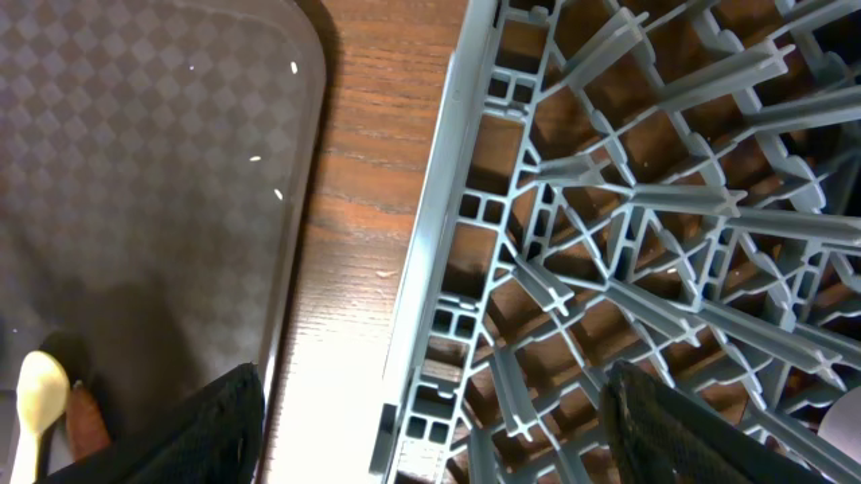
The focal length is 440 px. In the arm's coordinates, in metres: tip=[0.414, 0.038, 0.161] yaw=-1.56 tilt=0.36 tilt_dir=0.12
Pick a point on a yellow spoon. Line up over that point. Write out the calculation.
Yellow spoon: at (43, 381)
Where the gripper would land: (436, 296)
Offset right in the picture ≈ -0.249 m
Offset up in the picture ≈ -0.069 m
Picture right, in the arm's axes = (cos(yaw), sin(yaw)) = (cos(-1.56), sin(-1.56)) = (0.011, -1.000)
Picture up, in the arm's axes = (-sin(yaw), cos(yaw)) = (1.000, 0.011)
Move = offset right × picture right + offset up × picture up = -0.249 × (0.011, -1.000) + (-0.069) × (1.000, 0.011) = (-0.072, 0.248) m
New position = tip + move = (0.414, 0.038) + (-0.072, 0.248) = (0.342, 0.286) m
Distance to move = √((-0.072)² + 0.248²) = 0.258 m
Lined up before moving (within 0.02 m)? 0.258 ≥ 0.02, so no
